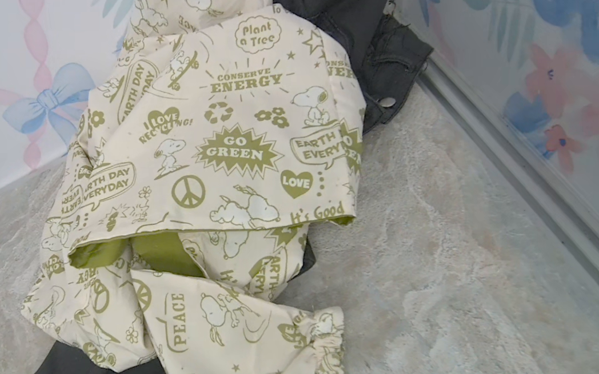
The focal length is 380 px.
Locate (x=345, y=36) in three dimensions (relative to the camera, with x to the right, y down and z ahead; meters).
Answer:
(0.048, -0.169, 0.509)

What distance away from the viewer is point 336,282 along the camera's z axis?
402 millimetres

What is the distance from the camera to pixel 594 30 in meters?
0.390

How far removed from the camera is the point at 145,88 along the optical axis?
424 millimetres

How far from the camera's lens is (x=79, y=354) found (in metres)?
0.371

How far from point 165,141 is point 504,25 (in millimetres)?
376

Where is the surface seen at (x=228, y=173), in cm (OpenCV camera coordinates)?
(-6.8, -1.1, 35.0)

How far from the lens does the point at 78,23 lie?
46.6 centimetres

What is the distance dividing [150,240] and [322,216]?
0.168 meters

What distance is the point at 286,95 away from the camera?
0.420 meters

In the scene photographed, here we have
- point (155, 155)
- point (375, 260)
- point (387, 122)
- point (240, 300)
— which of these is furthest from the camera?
point (387, 122)

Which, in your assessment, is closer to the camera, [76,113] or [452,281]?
[452,281]

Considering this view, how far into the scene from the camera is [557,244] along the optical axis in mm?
401

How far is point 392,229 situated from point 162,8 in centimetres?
36.8

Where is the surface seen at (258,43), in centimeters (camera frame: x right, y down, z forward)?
(-4.9, -14.3, 43.0)

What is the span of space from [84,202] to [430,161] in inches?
14.55

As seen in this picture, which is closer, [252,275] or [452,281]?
[252,275]

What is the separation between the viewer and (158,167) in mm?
364

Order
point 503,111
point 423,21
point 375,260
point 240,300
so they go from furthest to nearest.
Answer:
1. point 423,21
2. point 503,111
3. point 375,260
4. point 240,300

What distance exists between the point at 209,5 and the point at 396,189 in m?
0.288

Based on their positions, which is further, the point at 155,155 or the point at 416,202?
the point at 416,202

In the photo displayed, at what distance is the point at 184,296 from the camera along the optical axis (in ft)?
1.082

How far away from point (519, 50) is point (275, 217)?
0.314 meters
